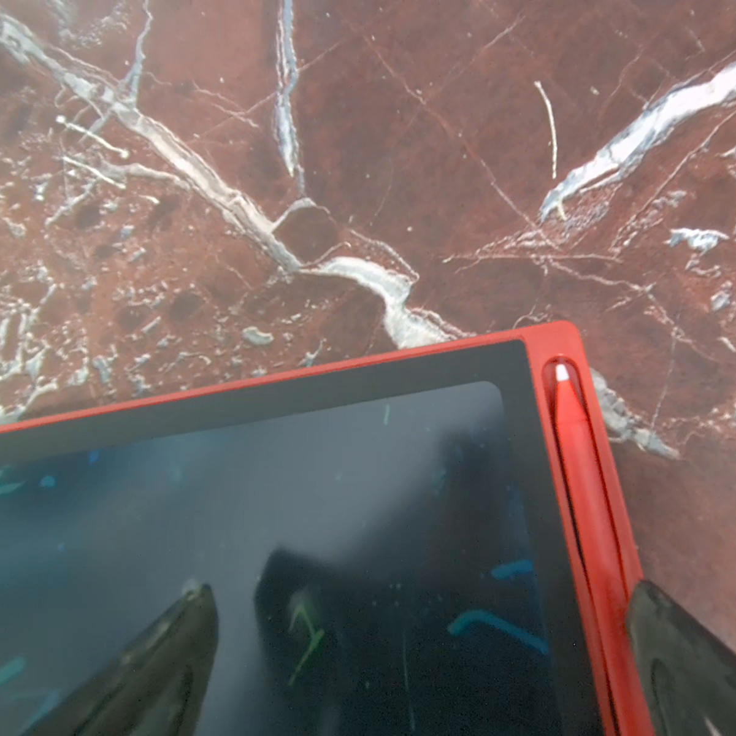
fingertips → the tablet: 0.038 m
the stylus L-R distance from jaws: Right: 0.041 m
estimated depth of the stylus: 0.108 m
